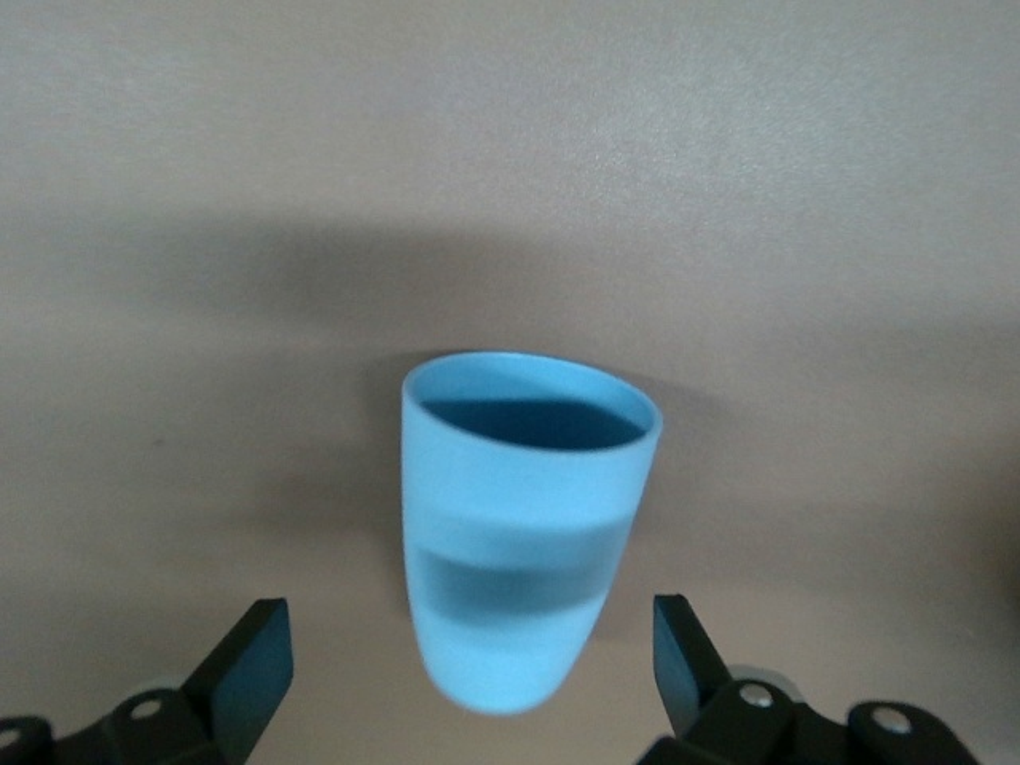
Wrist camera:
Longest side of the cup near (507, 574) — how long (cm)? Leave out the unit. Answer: 11.9
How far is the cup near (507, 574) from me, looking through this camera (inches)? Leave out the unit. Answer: 7.1
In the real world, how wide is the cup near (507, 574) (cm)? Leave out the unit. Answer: 7.1
